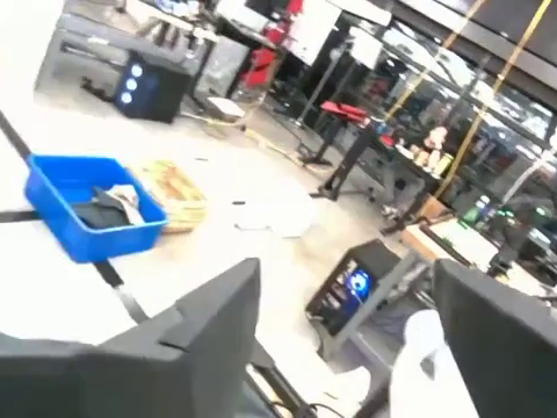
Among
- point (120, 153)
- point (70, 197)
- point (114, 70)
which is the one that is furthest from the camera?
point (114, 70)

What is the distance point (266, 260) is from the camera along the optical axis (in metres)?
2.445

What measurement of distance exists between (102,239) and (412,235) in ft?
4.460

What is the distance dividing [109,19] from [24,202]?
72.63 inches

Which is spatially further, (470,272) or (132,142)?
(132,142)

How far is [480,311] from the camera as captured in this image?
7.6 centimetres

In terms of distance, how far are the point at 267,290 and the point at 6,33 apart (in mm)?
2702

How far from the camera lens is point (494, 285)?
80mm

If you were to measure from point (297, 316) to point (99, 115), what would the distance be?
212.7cm

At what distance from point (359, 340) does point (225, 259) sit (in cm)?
89.1

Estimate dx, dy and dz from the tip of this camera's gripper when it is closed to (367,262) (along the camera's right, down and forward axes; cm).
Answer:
(46.6, 27.3, 189.8)

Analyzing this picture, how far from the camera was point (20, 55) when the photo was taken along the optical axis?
2887 mm

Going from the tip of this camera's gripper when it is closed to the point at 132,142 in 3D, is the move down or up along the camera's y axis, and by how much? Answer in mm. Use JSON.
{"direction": "up", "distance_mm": 511}

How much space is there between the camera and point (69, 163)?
1.959 metres

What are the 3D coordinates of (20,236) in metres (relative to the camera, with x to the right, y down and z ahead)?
(-1.074, 0.115, 1.664)

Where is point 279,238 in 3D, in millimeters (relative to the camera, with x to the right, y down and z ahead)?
(12, 217, 2771)

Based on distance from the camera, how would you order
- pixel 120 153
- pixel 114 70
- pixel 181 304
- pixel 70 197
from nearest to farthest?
pixel 181 304 < pixel 70 197 < pixel 120 153 < pixel 114 70

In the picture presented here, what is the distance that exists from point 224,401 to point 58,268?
178.3cm

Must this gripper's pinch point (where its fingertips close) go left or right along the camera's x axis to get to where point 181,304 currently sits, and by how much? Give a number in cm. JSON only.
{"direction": "left", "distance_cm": 4.0}

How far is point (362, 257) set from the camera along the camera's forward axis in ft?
6.699

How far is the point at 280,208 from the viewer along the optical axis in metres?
2.739

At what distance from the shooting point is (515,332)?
0.212 ft

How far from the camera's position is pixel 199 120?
12.920 ft

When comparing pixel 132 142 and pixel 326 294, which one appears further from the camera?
pixel 132 142

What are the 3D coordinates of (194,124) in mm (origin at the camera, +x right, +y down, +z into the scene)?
(-814, -827, 3790)

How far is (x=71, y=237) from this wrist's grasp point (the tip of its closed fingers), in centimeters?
180.9

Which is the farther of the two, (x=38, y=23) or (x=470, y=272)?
(x=38, y=23)
